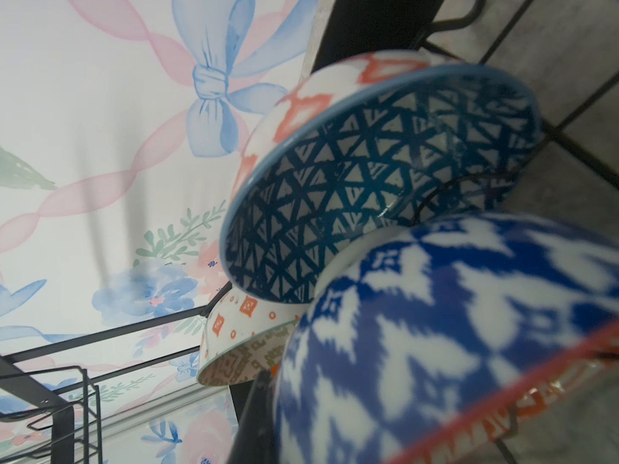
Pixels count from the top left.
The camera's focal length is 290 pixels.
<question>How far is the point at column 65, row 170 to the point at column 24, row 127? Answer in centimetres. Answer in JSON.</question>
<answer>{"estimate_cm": 4.2}</answer>
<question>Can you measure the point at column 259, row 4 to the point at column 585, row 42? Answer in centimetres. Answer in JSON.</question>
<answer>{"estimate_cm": 20.4}</answer>
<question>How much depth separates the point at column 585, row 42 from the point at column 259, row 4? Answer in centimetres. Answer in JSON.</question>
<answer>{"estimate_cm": 11.3}</answer>
